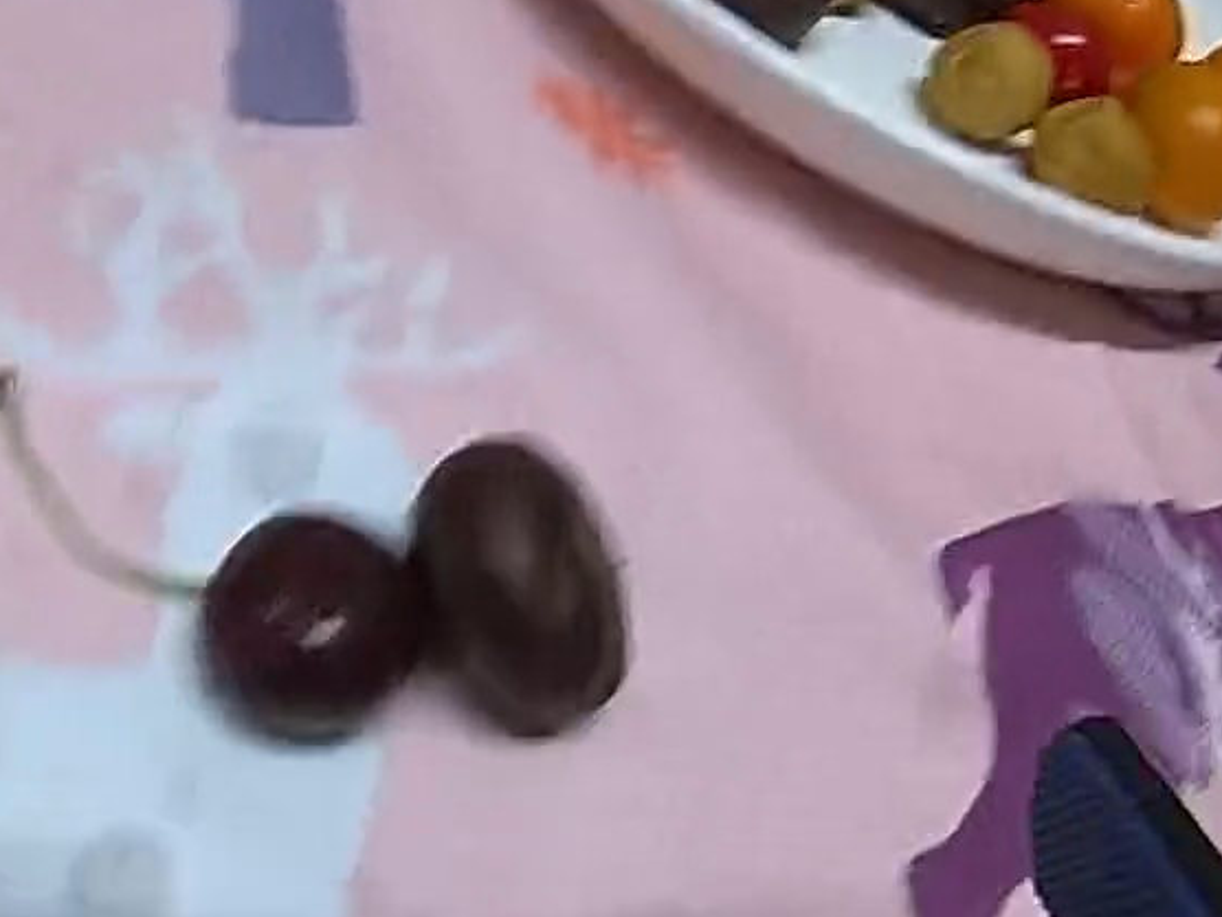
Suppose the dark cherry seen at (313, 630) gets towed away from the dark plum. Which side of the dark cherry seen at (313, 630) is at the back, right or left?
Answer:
right
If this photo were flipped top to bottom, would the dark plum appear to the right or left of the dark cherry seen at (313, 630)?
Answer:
right
